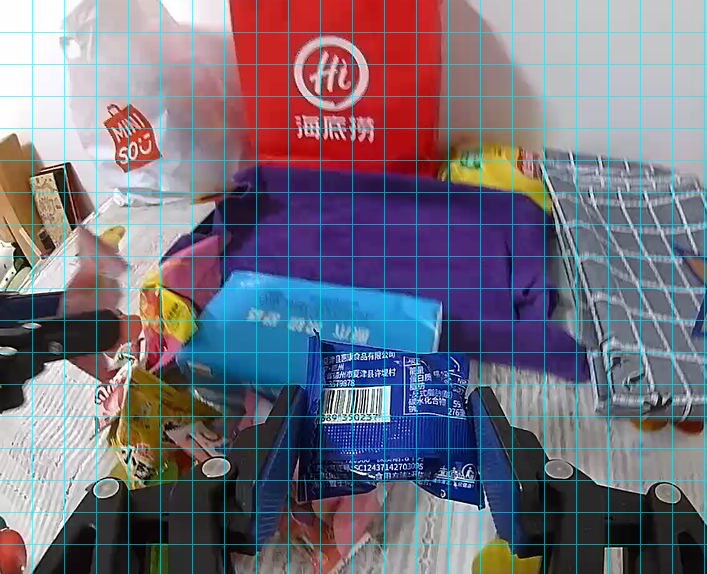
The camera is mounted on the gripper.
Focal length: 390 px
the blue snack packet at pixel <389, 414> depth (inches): 4
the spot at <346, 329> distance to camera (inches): 9
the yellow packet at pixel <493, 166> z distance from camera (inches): 16
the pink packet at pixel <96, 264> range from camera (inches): 6
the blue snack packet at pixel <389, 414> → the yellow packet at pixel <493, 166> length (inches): 15
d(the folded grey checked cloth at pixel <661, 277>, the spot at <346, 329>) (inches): 12
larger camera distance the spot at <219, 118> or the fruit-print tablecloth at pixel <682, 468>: spot at <219, 118>
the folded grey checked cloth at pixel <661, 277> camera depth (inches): 11
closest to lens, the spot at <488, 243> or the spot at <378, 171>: spot at <488, 243>
